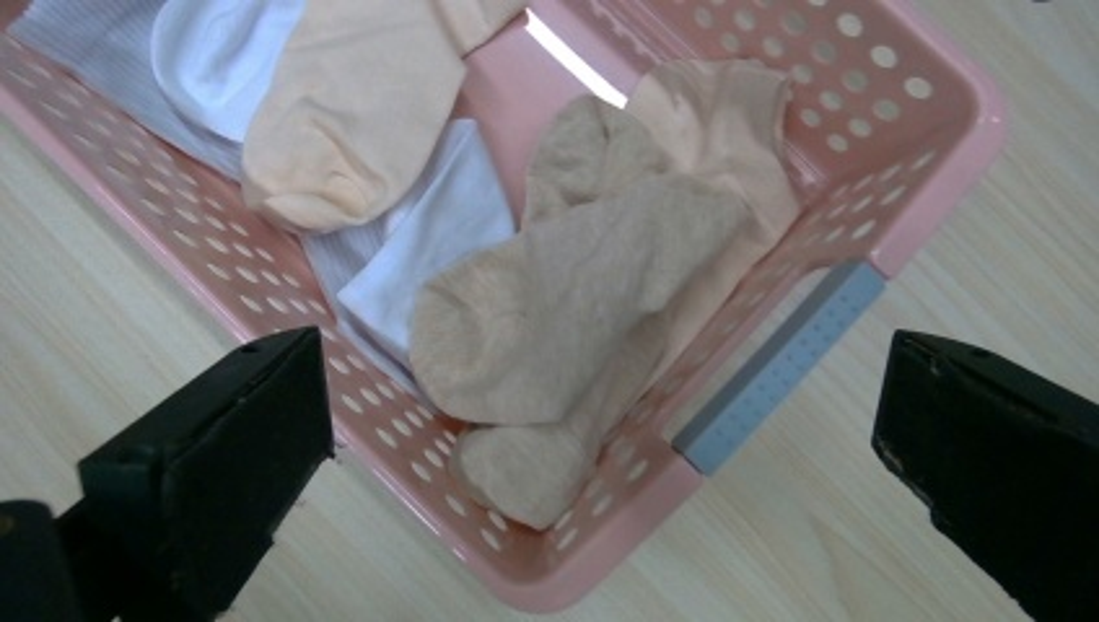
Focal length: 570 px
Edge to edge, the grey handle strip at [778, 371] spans 14mm.
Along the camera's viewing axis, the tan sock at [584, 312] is 206mm out.
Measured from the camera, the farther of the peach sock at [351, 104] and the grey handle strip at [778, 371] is the peach sock.
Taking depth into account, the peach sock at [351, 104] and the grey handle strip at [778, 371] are 189mm apart.
